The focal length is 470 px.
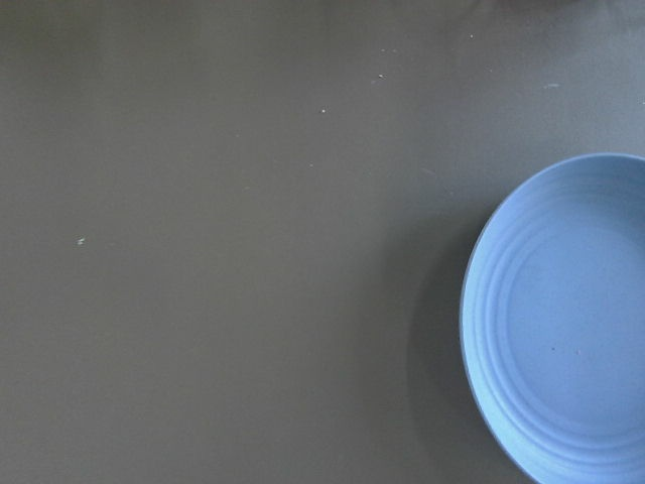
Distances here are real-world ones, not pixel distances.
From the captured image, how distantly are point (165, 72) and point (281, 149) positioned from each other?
0.090 meters

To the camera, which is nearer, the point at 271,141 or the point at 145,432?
the point at 145,432

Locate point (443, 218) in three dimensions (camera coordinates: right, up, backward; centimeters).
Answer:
(8.2, 1.8, -32.0)

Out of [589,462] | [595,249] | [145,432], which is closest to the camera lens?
[145,432]

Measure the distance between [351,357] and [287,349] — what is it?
0.041m

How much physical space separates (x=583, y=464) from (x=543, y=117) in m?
0.238

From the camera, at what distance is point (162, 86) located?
0.989 feet

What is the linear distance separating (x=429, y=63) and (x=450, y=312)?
175 mm

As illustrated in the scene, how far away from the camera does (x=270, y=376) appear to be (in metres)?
0.288

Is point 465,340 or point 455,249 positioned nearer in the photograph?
point 465,340

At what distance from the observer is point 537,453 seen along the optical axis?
11.55 inches

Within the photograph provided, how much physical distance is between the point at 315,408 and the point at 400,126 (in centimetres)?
19.4

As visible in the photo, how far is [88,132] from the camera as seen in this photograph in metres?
0.291

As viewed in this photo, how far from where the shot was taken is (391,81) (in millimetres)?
326

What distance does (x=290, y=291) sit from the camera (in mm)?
296

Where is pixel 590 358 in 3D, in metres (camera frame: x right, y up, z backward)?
(0.182, -0.077, -0.318)

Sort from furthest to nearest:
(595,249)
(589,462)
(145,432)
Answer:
1. (595,249)
2. (589,462)
3. (145,432)

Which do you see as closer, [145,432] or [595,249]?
[145,432]

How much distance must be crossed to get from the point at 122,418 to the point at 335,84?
24.9 centimetres

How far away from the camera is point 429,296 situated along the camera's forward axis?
31.1 centimetres

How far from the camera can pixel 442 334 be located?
0.309 meters

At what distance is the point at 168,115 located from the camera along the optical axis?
299 millimetres

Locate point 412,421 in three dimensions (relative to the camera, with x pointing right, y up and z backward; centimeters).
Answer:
(5.7, -11.2, -29.7)
